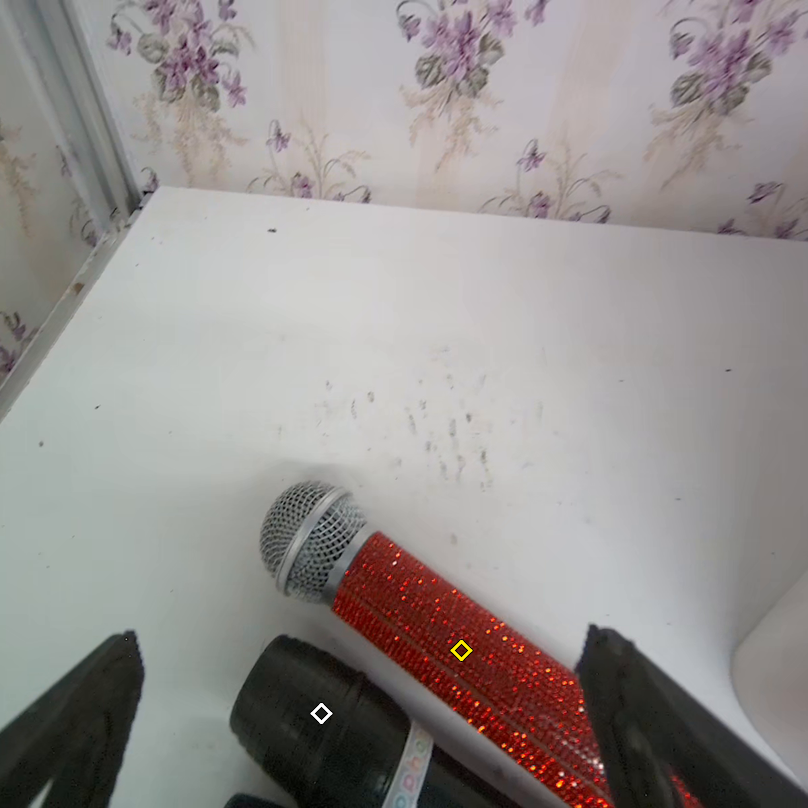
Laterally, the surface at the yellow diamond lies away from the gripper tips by 3.7cm right.
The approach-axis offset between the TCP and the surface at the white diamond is 3.4cm.
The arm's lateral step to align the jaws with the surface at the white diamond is 1.6cm left.
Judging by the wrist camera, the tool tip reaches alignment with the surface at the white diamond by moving down.
